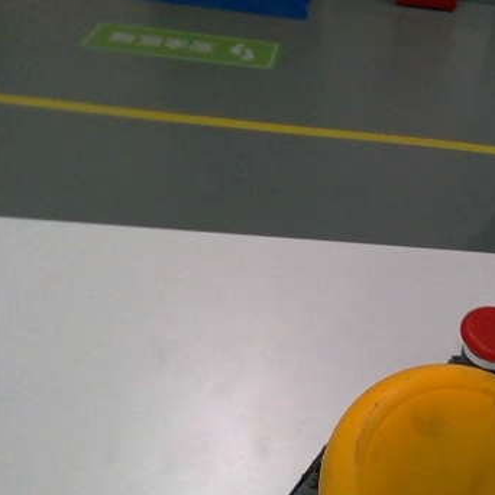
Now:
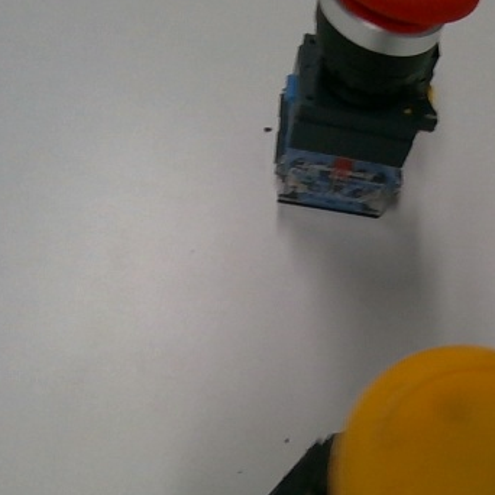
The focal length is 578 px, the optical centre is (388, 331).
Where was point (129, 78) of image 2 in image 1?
[363, 382]
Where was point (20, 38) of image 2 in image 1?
[314, 373]
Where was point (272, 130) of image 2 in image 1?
hidden
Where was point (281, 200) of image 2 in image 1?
hidden
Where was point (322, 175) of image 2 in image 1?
hidden
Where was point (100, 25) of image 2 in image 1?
[343, 358]
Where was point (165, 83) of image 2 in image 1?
[378, 380]
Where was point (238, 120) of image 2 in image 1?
hidden
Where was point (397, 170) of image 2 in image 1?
out of view
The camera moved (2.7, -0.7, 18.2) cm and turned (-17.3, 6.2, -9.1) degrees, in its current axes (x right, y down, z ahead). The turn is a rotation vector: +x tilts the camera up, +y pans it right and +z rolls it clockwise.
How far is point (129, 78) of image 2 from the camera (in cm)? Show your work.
Match in image 1: (363, 382)
Lens distortion: small
Without the rotation = (363, 382) rotated by (17.3, -6.2, 9.1) degrees = (305, 196)
Parallax in x = 305 - 129 = 176 px
Pixels from centre = 305 - 388 = -83 px
Depth = (focal length · move right - pixels from centre · move ahead) / parallax = (578 · 2.7 - (-83) · 18.2) / 176 = (1560.6 - (-1510.6)) / 176 = 3071.2 / 176 = 17.4 cm
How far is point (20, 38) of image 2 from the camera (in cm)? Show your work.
Match in image 1: (314, 373)
Lens distortion: small
Without the rotation = (314, 373) rotated by (17.3, -6.2, 9.1) degrees = (254, 177)
Parallax in x = 254 - 20 = 234 px
Pixels from centre = 254 - 388 = -134 px
Depth = (focal length · move right - pixels from centre · move ahead) / parallax = (578 · 2.7 - (-134) · 18.2) / 234 = (1560.6 - (-2438.8)) / 234 = 3999.4 / 234 = 17.1 cm
